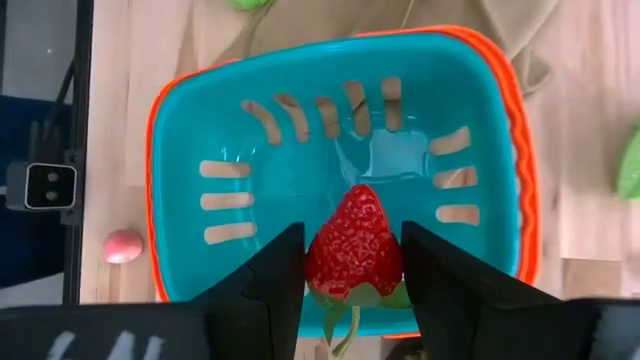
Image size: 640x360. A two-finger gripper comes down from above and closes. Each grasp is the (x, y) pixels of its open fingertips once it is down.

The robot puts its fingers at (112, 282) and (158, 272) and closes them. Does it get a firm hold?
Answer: No

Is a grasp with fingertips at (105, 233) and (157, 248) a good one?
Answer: Yes

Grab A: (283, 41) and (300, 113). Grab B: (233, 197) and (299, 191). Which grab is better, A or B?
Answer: A

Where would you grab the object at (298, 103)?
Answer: [[337, 35], [349, 140]]

